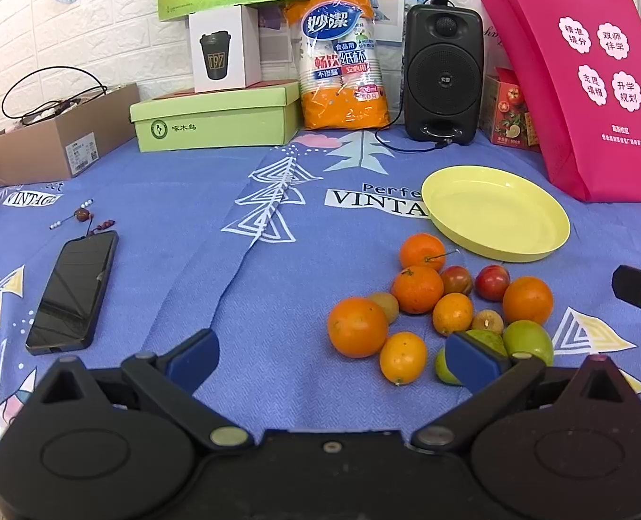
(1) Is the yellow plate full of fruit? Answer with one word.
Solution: No
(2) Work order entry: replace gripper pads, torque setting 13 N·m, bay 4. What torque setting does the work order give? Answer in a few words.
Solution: 13 N·m
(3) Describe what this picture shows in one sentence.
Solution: A two-fingered black gripper is in front of a table with a blue patterned cloth, holding assorted fruit, a yellow plate, a phone, a speaker, boxes and bags.
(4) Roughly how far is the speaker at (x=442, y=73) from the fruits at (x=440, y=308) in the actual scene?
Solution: roughly 40.2 cm
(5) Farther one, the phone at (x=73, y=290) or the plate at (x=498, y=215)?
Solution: the plate
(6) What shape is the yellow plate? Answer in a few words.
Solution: Round
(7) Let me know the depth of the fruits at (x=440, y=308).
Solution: roughly 25.2 cm
